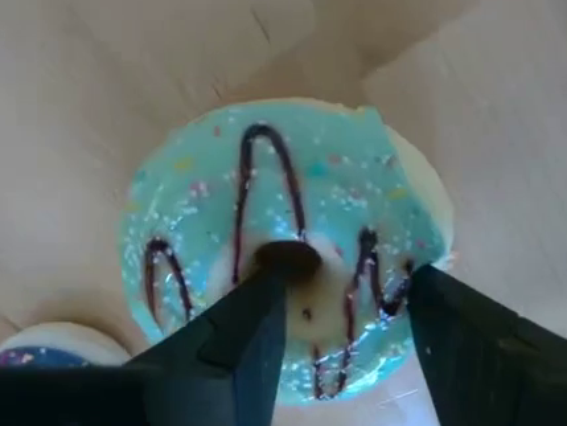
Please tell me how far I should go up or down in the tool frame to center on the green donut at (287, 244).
Up: 0.7 inches.

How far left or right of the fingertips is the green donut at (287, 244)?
Left: 0.7 inches.

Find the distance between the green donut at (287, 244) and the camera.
Around 3.7 inches.

